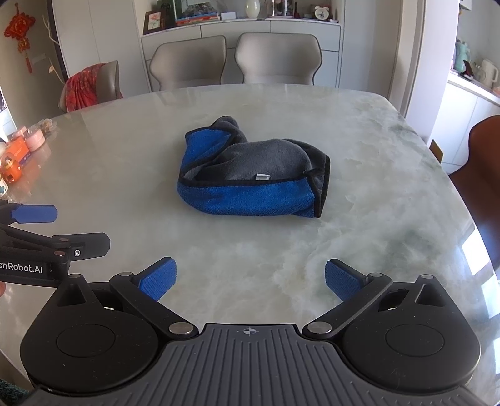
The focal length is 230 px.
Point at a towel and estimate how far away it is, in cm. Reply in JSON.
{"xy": [228, 175], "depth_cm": 31.6}
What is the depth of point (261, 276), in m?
0.256
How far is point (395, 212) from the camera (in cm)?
30.8
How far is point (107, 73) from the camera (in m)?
0.929
